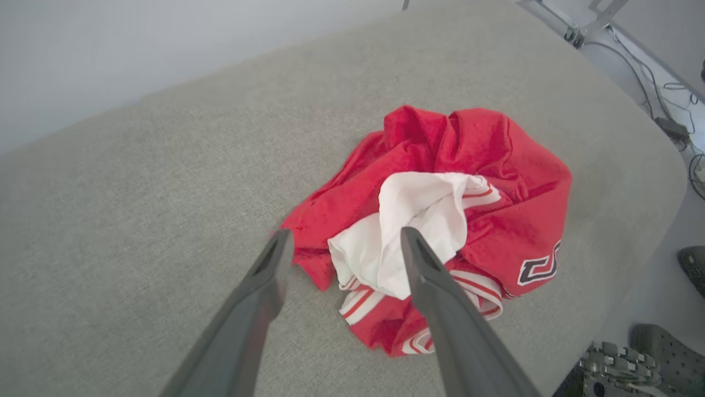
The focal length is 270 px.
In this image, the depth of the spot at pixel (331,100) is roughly 320 mm.
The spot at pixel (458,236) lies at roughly 184 mm from the camera.
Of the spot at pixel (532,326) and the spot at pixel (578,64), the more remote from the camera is the spot at pixel (578,64).
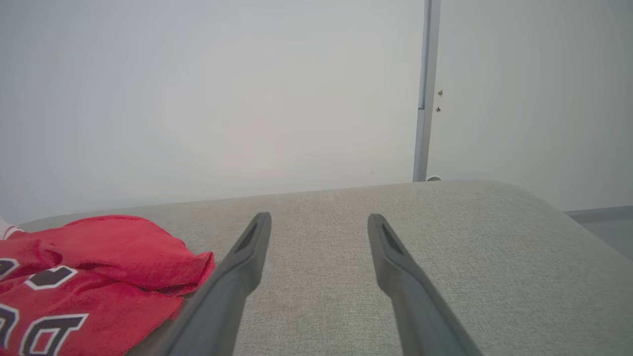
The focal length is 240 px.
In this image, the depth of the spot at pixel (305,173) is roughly 608 mm.
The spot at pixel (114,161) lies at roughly 586 mm from the camera.
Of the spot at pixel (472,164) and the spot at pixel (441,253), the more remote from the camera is the spot at pixel (472,164).
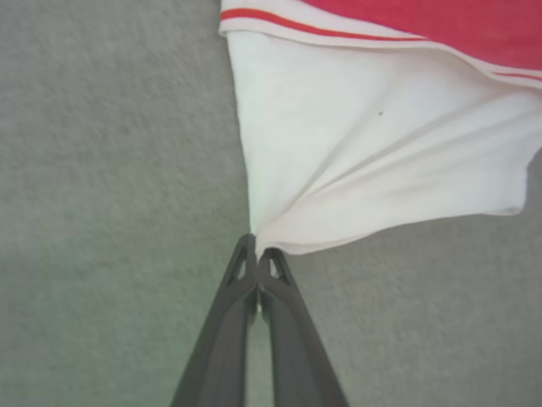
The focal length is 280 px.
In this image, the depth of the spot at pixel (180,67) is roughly 122 mm.
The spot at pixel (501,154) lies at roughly 121 mm from the camera.
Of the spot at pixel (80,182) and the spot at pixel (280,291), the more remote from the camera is the spot at pixel (80,182).
